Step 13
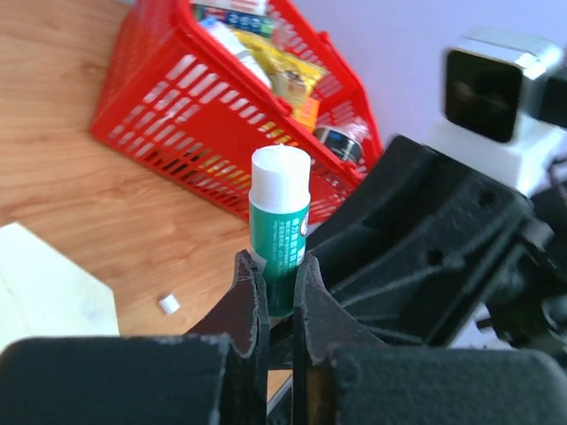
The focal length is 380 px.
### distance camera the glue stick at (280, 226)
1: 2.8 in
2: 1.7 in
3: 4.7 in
3

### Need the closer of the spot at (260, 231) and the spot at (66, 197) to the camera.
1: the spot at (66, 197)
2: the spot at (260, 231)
2

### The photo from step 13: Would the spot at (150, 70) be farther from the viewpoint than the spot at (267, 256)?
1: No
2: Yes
2

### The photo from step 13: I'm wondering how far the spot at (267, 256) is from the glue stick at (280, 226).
0.5 in

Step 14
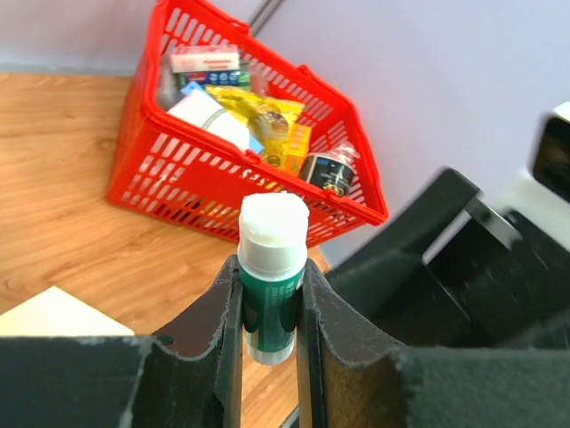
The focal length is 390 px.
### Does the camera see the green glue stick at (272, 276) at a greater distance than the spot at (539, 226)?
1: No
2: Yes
1

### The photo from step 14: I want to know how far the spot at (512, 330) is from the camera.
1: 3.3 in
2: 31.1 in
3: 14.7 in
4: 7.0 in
4

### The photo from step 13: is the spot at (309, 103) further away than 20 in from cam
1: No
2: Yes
2

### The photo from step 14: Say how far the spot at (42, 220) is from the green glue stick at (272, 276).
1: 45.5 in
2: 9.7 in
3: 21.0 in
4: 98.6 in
3

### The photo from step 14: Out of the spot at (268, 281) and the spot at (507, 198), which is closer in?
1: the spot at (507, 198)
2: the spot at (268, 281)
2

